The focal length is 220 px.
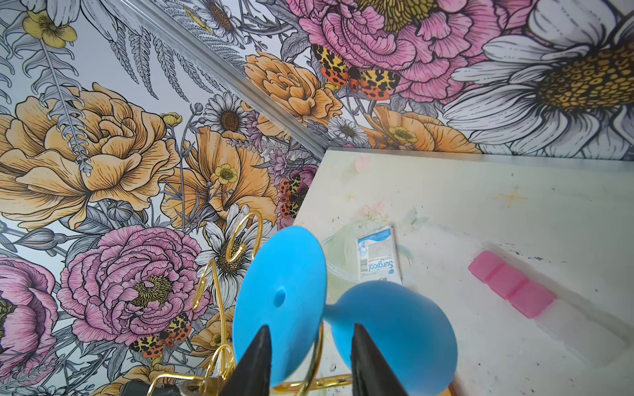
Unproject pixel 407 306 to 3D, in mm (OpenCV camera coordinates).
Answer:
(70, 67, 161)

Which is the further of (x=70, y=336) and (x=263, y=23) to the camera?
(x=70, y=336)

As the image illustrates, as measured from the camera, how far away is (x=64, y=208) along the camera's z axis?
0.501m

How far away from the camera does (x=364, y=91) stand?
1.366 feet

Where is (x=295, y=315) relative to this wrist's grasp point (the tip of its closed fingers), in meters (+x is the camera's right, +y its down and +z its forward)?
(-0.008, -0.003, 0.008)

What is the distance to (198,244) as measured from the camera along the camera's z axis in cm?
66.6

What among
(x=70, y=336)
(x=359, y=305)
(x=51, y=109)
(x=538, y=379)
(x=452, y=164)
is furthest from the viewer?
(x=70, y=336)

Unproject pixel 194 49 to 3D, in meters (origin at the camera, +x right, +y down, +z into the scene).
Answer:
(-0.290, -0.366, 0.552)

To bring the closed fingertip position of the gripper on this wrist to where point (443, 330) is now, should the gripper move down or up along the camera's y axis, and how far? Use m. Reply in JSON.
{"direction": "down", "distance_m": 0.039}

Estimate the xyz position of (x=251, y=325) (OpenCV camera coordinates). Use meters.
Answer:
(-0.034, 0.063, 0.127)

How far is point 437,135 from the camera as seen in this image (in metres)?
0.425

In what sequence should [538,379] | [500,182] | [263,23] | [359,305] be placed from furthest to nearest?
[263,23], [500,182], [538,379], [359,305]

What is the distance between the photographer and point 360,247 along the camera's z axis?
50.7cm

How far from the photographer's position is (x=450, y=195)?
0.404m

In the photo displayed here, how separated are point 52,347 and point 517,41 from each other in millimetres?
1009

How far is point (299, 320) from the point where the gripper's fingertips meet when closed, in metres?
0.008

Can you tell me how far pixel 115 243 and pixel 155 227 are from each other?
0.291 feet

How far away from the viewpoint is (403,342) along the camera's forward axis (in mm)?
151

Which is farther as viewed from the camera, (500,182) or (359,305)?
(500,182)

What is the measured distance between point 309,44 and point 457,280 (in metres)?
0.434

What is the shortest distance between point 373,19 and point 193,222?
0.617m

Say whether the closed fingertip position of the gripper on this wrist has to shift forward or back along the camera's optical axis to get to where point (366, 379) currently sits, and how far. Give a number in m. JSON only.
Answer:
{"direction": "back", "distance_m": 0.026}

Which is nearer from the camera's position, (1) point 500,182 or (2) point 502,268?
(2) point 502,268

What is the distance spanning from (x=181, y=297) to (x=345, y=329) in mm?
686

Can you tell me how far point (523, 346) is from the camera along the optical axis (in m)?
0.277

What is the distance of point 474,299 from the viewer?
329 mm

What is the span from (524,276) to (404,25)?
33.5 cm
